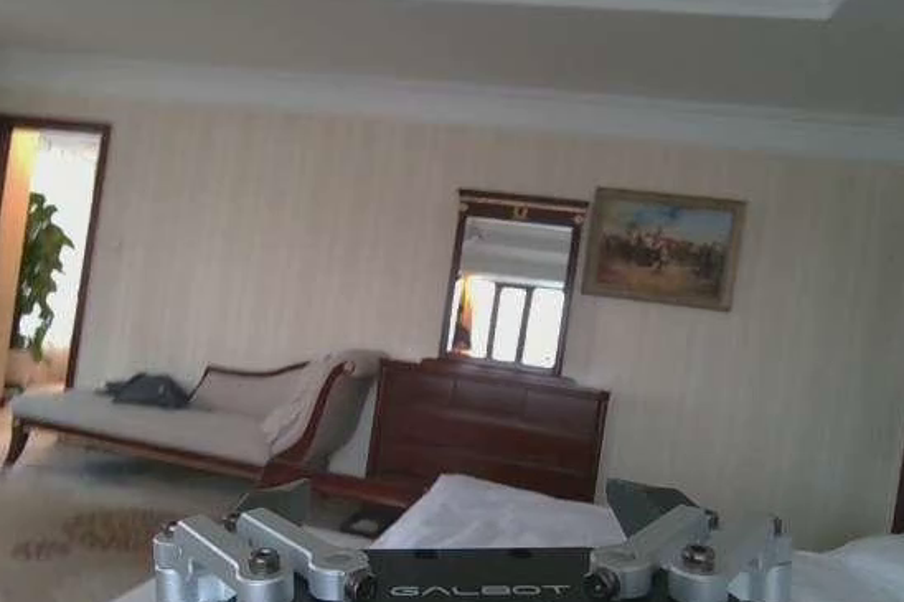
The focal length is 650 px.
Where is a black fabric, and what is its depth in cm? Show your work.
Location: (149, 388)
Edge pixels: (106, 387), (187, 393)
Span in the image = √((187 - 106)² + (393 - 387)²) = 81 px
Actual span ≈ 46.1 cm
Distance = focal length · actual span / span in the image = 650 · 46.1 / 81 = 369.9 cm
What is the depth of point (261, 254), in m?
3.854
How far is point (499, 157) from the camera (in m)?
3.635
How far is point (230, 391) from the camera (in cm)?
375.4
